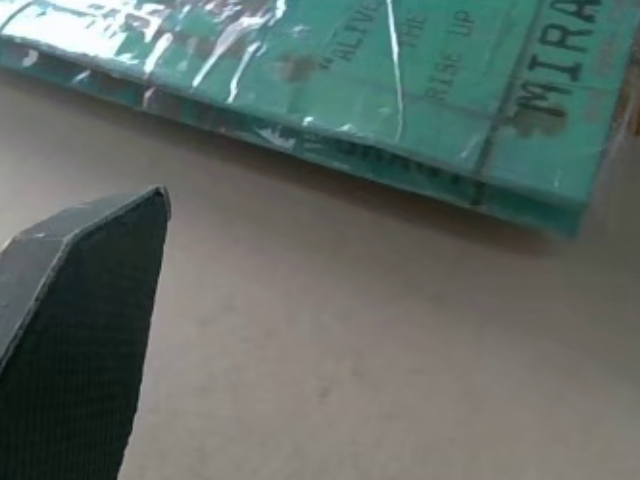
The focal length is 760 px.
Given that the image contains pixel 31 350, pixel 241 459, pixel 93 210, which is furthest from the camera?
pixel 241 459

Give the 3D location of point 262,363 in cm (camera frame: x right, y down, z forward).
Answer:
(-1.3, 2.9, 18.2)

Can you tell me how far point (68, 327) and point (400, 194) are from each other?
0.430 ft

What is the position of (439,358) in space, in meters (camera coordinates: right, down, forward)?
(0.028, 0.028, 0.182)

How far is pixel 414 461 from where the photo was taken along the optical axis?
170 millimetres

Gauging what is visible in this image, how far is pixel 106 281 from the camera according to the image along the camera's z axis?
0.082 meters

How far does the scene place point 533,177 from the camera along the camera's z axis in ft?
0.561

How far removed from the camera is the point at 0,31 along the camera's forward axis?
21.2 centimetres

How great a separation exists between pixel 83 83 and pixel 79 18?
0.059 ft

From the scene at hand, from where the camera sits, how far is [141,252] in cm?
9.3

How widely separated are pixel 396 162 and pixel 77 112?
9.5 centimetres

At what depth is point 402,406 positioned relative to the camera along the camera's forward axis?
17.7cm

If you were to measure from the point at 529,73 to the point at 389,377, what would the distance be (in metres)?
0.080

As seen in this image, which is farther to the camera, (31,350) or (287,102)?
(287,102)

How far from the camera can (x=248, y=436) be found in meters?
0.173

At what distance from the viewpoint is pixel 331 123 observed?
18.1 cm

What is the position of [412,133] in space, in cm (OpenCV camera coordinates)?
(2.2, -2.5, 17.8)

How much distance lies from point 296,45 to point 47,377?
13.6 centimetres

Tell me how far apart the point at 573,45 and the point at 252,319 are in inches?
4.09

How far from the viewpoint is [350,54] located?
187mm

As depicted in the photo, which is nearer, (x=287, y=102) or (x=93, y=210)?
(x=93, y=210)

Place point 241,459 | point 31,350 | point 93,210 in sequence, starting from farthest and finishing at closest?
point 241,459
point 93,210
point 31,350

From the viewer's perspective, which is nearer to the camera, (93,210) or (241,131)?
(93,210)
